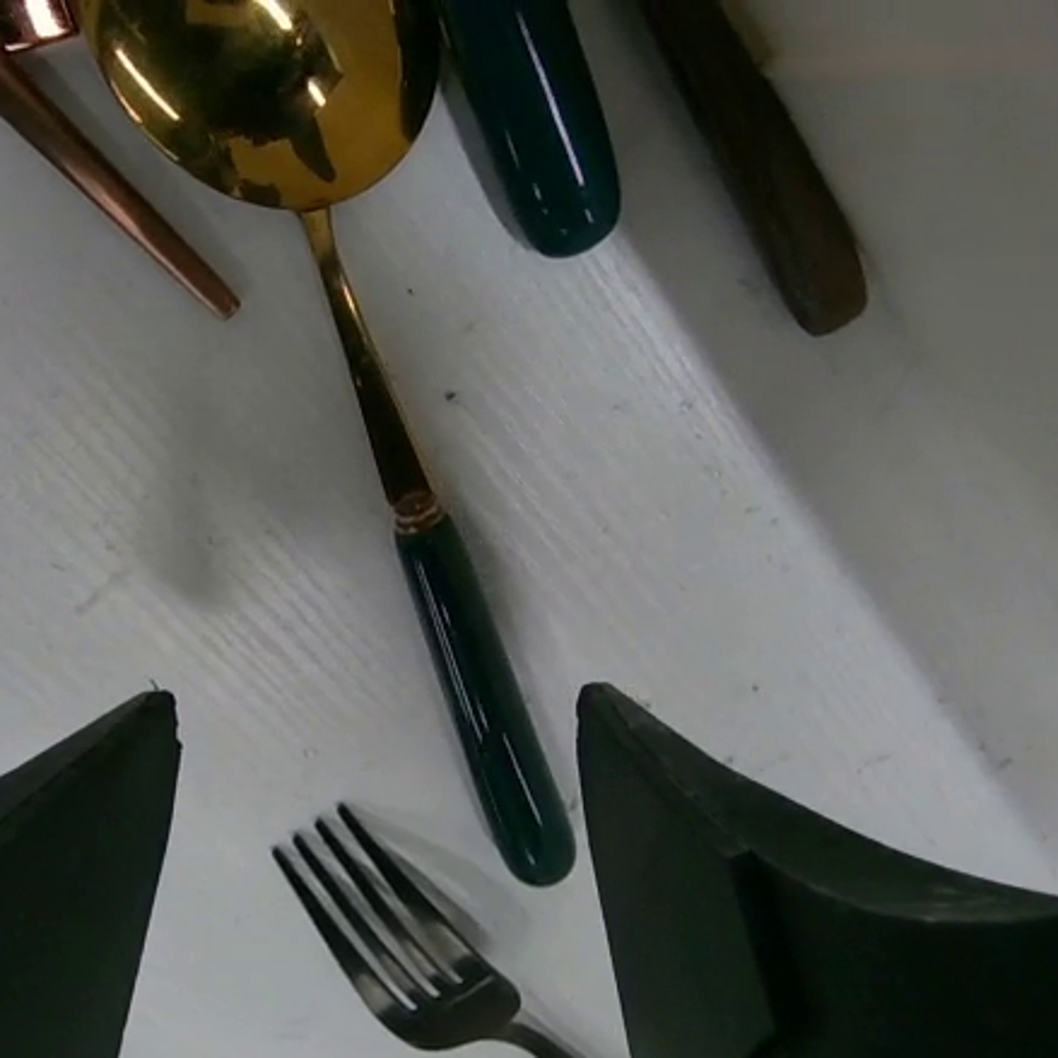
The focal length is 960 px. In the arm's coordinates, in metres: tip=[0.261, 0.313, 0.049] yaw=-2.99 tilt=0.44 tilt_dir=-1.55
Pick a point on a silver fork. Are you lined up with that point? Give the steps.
Silver fork: at (408, 962)
Going straight down, the gripper lands at: (372, 635)
Gap right in the image ≈ 0.005 m
Gap up in the image ≈ -0.076 m
Image right, in the arm's axes = (cos(yaw), sin(yaw)) = (cos(-2.99), sin(-2.99)) = (-0.989, -0.151)
Image up, in the arm's axes = (-sin(yaw), cos(yaw)) = (0.151, -0.989)
Move = gap right * image right + gap up * image up = 0.005 * (-0.989, -0.151) + (-0.076) * (0.151, -0.989) = (-0.016, 0.074) m
Goal = tip + move = (0.261, 0.313) + (-0.016, 0.074) = (0.245, 0.387) m
Distance to move = sqrt((-0.016)^2 + 0.074^2) = 0.076 m
Lined up (within 0.02 m)? 0.076 >= 0.02, so no
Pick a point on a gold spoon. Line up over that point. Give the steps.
Gold spoon: at (290, 102)
Going straight down, the gripper lands at: (372, 635)
Gap right in the image ≈ -0.009 m
Gap up in the image ≈ 0.086 m
Image right, in the arm's axes = (cos(yaw), sin(yaw)) = (cos(-2.99), sin(-2.99)) = (-0.989, -0.151)
Image up, in the arm's axes = (-sin(yaw), cos(yaw)) = (0.151, -0.989)
Move = gap right * image right + gap up * image up = -0.009 * (-0.989, -0.151) + 0.086 * (0.151, -0.989) = (0.022, -0.084) m
Goal = tip + move = (0.261, 0.313) + (0.022, -0.084) = (0.283, 0.229) m
Distance to move = sqrt(0.022^2 + (-0.084)^2) = 0.087 m
Lined up already (within 0.02 m)? 0.087 >= 0.02, so no
